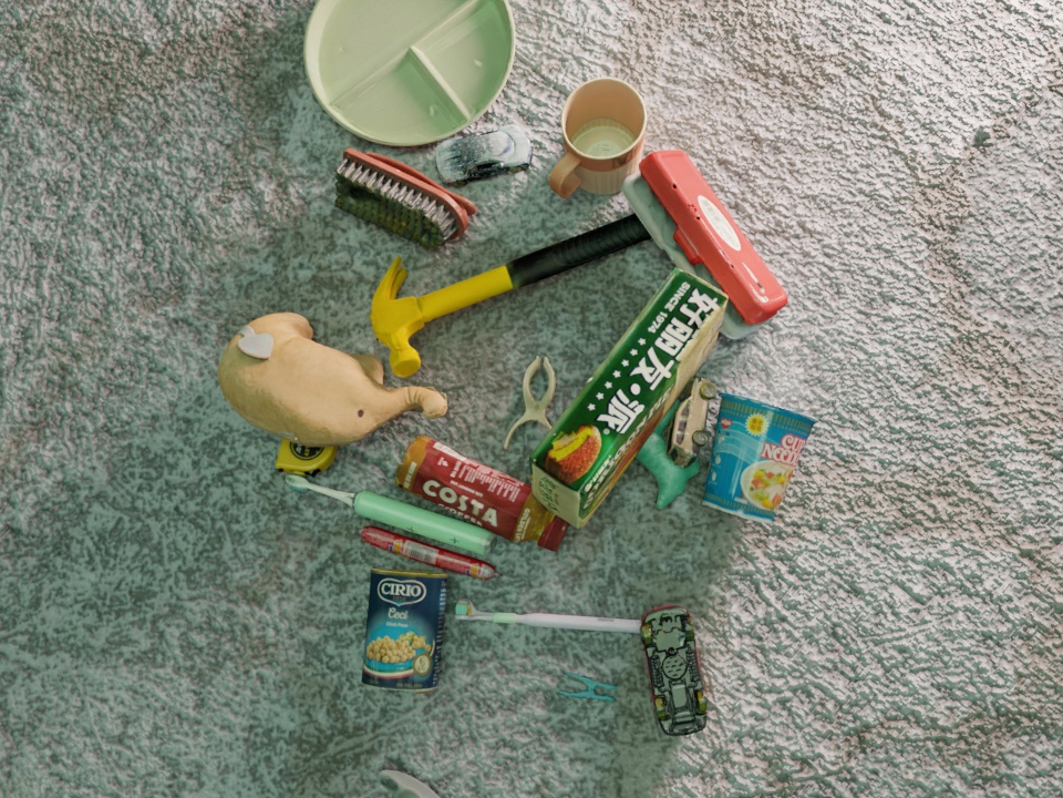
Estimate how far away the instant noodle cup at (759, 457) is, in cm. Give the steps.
Endpoints: (769, 404), (735, 514)
True span ≈ 11.1 cm
Span in pixels = √((769 - 735)² + (514 - 404)²) = 115 px
Focal length ≈ 1020 px
Distance from the camera = focal length · true span / span in pixels = 1020 · 11.1 / 115 = 98.5 cm
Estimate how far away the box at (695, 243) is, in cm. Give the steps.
Endpoints: (642, 158), (761, 323)
True span ≈ 20.4 cm
Span in pixels = √((761 - 642)² + (323 - 158)²) = 203 px
Distance from the camera = focal length · true span / span in pixels = 1020 · 20.4 / 203 = 102.5 cm
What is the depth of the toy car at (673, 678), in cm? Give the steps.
Endpoints: (662, 605), (685, 734)
True span ≈ 12.5 cm
Span in pixels = √((685 - 662)² + (734 - 605)²) = 131 px
Distance from the camera = focal length · true span / span in pixels = 1020 · 12.5 / 131 = 97.3 cm
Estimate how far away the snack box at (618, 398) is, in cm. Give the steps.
Endpoints: (710, 284), (546, 506)
True span ≈ 25.9 cm
Span in pixels = √((710 - 546)² + (506 - 284)²) = 276 px
Distance from the camera = focal length · true span / span in pixels = 1020 · 25.9 / 276 = 95.7 cm
